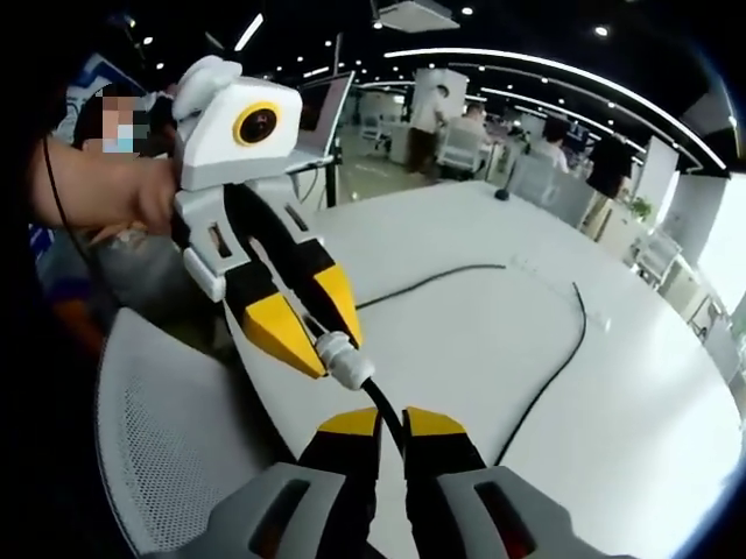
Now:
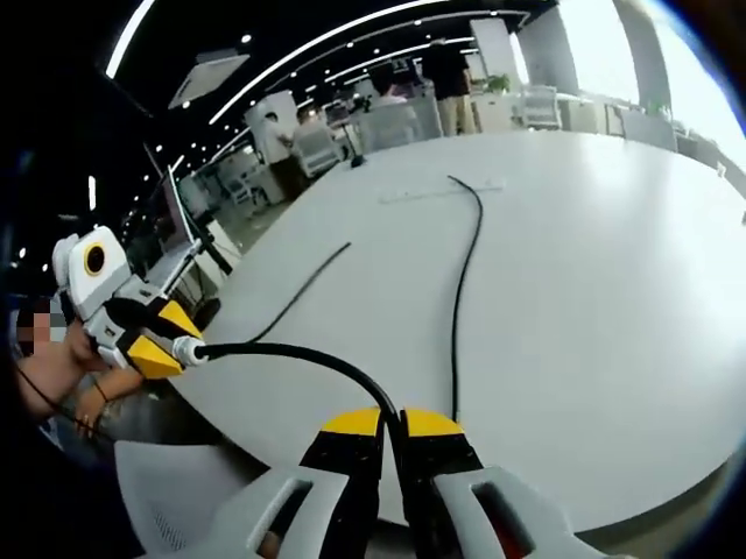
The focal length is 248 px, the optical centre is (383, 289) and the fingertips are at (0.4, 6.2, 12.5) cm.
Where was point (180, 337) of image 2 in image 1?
[339, 334]
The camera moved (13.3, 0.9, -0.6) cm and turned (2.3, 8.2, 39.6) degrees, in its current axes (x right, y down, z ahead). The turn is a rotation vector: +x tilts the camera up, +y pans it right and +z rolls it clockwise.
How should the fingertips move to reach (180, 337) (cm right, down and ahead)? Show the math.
Match in image 1: (339, 334)
Lens distortion: too large to triangulate
Depth by eye ≈ 14.0 cm
Right of the camera ≈ -15.6 cm
Down from the camera ≈ 3.7 cm
From the fingertips = (right, down, depth) - fingertips = (-15.6, 3.7, 14.0) - (0.4, 6.2, 12.5) = (-16.0, -2.5, 1.5) cm
Would closing now pinch that exact spot? no
